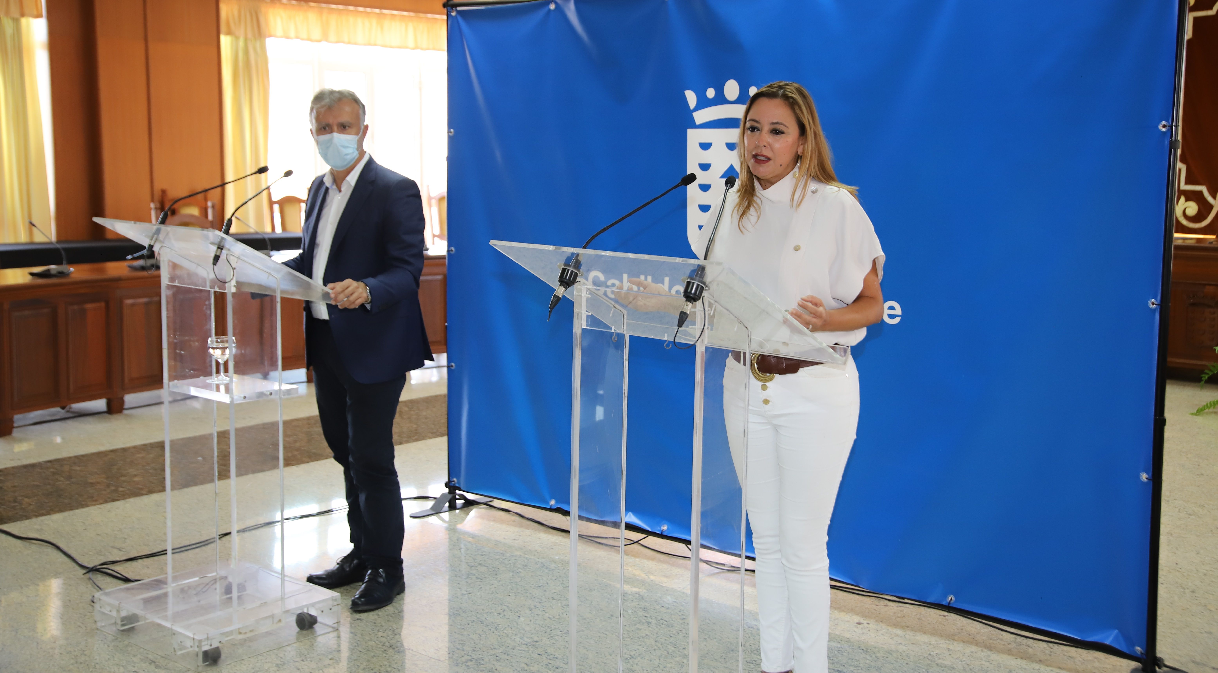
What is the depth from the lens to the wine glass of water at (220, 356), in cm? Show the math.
Edge pixels: (221, 335), (221, 384)
Real size parallel to the image plane ≈ 14.1 cm
Size in pixels = 384 - 335 = 49 px
Focal length ≈ 930 px
Distance from the camera = focal length * real size / size in pixels = 930 * 14.1 / 49 = 267.6 cm
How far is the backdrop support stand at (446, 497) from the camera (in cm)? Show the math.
Edge pixels: (411, 517), (490, 499)
Real size parallel to the image plane ≈ 35.4 cm
Size in pixels = sqrt((490 - 411)^2 + (517 - 499)^2) = 81 px
Distance from the camera = focal length * real size / size in pixels = 930 * 35.4 / 81 = 406.4 cm
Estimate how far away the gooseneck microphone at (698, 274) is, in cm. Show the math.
Edge pixels: (726, 178), (683, 326)
Real size parallel to the image plane ≈ 28.4 cm
Size in pixels = sqrt((726 - 683)^2 + (326 - 178)^2) = 154 px
Distance from the camera = focal length * real size / size in pixels = 930 * 28.4 / 154 = 171.5 cm
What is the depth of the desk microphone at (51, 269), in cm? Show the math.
Edge pixels: (30, 219), (31, 276)
Real size parallel to the image plane ≈ 32.9 cm
Size in pixels = sqrt((31 - 30)^2 + (276 - 219)^2) = 57 px
Distance from the camera = focal length * real size / size in pixels = 930 * 32.9 / 57 = 536.8 cm
